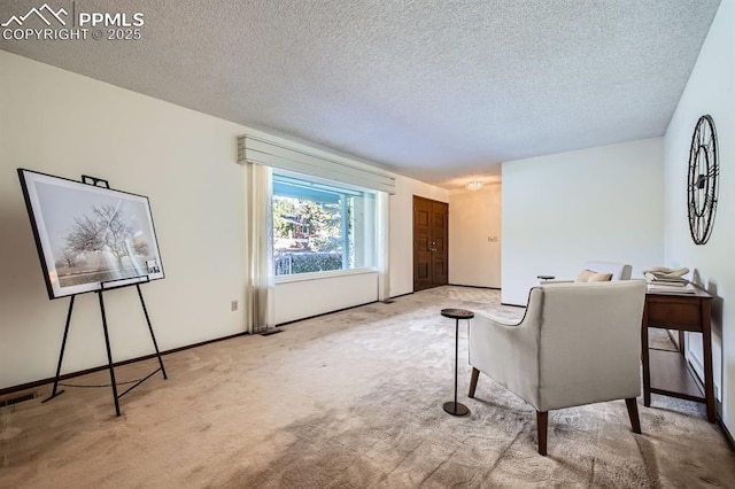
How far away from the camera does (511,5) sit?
191 centimetres

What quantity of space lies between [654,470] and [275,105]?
3802 mm

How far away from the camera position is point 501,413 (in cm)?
210

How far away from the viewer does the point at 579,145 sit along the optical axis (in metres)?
4.70

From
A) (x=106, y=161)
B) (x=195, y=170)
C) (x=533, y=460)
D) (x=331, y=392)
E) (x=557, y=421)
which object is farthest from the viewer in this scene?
(x=195, y=170)

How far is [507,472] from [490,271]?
6499 millimetres

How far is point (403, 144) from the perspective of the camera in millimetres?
4523

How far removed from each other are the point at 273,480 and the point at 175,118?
3328 mm

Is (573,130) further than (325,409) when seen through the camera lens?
Yes

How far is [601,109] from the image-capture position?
3.44m

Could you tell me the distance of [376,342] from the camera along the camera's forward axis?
356 centimetres

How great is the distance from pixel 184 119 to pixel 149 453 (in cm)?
300

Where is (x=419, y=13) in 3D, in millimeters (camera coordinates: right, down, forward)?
(317, -1402, 1985)

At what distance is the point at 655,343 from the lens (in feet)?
11.5

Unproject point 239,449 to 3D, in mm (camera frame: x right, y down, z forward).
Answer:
(-680, 1088, 1739)

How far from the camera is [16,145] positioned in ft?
7.98

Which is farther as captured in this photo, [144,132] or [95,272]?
[144,132]

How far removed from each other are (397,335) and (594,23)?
10.5 feet

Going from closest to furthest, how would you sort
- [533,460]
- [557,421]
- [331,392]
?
[533,460] < [557,421] < [331,392]

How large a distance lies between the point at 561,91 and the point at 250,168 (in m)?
3.34

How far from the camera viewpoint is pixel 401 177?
6629mm

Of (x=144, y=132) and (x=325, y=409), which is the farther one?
(x=144, y=132)

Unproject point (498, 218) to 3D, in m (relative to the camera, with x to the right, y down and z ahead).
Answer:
(3.02, -0.59, 7.53)
